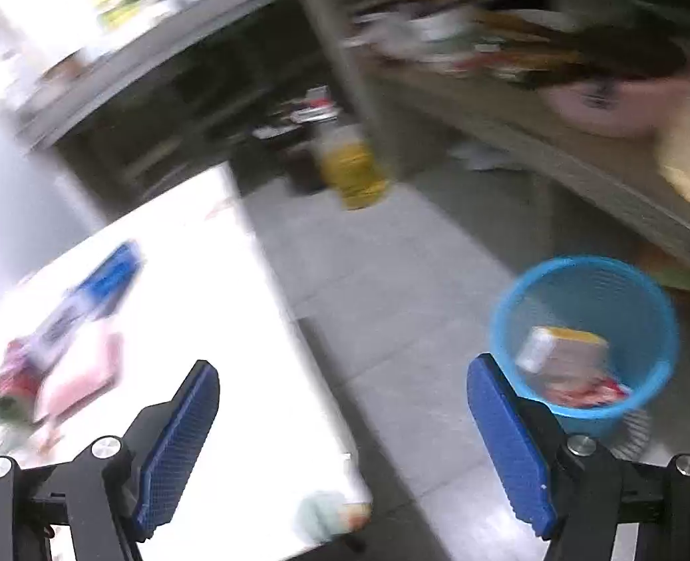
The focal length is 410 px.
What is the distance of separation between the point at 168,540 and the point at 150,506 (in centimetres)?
18.6

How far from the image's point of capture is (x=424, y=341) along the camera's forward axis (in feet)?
2.70

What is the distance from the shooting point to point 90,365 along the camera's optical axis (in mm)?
315

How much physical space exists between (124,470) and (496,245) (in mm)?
938

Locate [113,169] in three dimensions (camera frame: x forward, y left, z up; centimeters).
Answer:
(152.2, 100.3, 47.2)

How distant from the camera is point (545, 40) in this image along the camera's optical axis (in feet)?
1.49

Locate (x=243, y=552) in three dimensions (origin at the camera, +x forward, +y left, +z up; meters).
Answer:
(0.177, 0.053, -0.144)

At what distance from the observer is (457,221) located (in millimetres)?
1021

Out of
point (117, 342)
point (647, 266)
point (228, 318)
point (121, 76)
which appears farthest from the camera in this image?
point (121, 76)

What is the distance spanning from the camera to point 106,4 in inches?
48.27

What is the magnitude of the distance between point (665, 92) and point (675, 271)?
30.8 cm

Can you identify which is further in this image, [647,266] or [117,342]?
[647,266]

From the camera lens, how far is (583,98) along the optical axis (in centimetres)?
41.1

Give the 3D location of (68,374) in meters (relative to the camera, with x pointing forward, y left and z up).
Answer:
(0.314, 0.259, -0.091)

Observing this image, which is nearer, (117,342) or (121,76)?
(117,342)

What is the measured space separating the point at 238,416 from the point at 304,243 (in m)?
1.02

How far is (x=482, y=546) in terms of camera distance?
0.50 m

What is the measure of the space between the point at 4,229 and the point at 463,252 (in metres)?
1.16

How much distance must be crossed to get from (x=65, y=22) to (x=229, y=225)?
1612 millimetres

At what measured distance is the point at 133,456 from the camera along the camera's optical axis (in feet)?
0.23

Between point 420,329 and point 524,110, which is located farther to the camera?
point 420,329

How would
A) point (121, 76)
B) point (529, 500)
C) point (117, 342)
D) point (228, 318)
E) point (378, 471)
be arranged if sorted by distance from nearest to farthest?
1. point (529, 500)
2. point (228, 318)
3. point (117, 342)
4. point (378, 471)
5. point (121, 76)

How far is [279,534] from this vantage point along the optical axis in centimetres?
17.9
